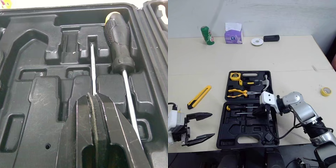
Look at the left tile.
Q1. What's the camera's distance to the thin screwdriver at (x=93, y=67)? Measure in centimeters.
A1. 13.0 cm

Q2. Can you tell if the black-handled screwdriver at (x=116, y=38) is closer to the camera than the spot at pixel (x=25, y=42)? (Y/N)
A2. Y

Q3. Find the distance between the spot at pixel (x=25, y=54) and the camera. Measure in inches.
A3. 6.2 in

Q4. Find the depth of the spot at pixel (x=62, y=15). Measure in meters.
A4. 0.176 m

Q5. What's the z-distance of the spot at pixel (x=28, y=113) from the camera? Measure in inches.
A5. 4.2 in

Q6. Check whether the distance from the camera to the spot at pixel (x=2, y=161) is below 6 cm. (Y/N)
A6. N

